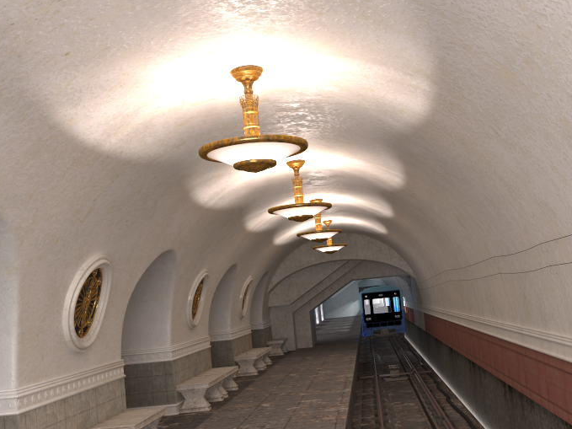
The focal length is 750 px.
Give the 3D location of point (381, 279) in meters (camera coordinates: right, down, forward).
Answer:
(7.94, 5.40, 61.73)

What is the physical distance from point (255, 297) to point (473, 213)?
644 inches

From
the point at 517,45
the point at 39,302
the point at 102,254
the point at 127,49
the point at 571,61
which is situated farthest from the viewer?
the point at 102,254

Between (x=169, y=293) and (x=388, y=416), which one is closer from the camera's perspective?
(x=169, y=293)

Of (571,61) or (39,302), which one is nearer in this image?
(571,61)

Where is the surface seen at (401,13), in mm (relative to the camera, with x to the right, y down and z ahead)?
(788, -1362, 5123)

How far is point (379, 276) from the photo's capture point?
28147 millimetres

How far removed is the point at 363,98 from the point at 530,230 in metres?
2.17

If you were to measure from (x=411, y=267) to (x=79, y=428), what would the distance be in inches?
683

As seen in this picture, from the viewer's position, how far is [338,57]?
6526 mm

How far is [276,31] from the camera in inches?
239

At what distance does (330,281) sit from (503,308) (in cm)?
1706

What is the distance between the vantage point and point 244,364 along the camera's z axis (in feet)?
63.9

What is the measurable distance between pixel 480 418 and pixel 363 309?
871 inches

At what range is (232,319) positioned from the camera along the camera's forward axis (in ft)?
64.9

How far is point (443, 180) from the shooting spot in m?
9.61

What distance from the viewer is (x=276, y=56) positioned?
6.68 metres

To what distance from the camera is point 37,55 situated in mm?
5345

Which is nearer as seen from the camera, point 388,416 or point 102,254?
point 102,254

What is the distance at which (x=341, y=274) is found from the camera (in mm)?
27490

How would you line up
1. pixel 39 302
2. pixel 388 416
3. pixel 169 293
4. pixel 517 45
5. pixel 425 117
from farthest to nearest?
pixel 388 416 > pixel 169 293 > pixel 39 302 > pixel 425 117 > pixel 517 45

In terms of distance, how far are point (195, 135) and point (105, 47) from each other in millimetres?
3040

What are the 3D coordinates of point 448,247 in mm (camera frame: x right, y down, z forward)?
(3041, 612, 13812)
